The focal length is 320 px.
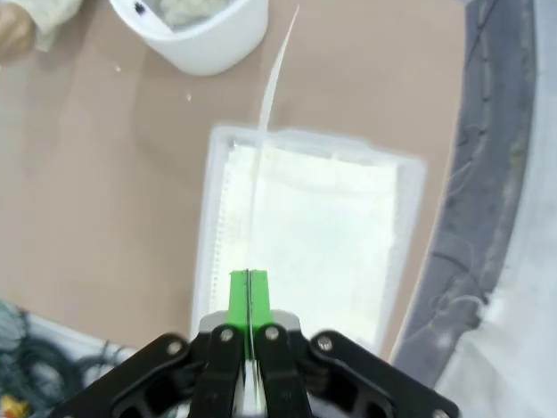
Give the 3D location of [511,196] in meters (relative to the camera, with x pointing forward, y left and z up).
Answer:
(1.277, -1.118, 0.068)

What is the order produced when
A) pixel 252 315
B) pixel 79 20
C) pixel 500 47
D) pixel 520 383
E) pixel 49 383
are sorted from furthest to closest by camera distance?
pixel 500 47 > pixel 520 383 > pixel 49 383 > pixel 79 20 > pixel 252 315

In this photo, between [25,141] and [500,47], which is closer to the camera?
[25,141]

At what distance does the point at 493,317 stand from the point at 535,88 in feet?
3.86

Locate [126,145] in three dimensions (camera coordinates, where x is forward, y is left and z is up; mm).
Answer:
(363, 185, 78)

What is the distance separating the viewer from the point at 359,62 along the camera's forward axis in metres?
0.36

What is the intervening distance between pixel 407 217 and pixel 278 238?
0.464 feet

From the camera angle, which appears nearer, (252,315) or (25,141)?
(252,315)

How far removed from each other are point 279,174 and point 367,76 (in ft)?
0.54

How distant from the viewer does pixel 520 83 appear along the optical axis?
3.940ft

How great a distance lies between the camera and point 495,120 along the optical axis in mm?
1233

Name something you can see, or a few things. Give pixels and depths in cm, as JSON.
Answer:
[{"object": "basket", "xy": [209, 219], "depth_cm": 35.0}]

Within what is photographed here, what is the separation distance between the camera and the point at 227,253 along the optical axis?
36.3 centimetres

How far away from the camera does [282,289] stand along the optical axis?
1.201ft

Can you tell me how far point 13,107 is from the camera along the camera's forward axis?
343 mm

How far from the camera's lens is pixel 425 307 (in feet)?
4.49

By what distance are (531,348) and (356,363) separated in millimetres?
1403

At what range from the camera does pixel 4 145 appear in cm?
35.2
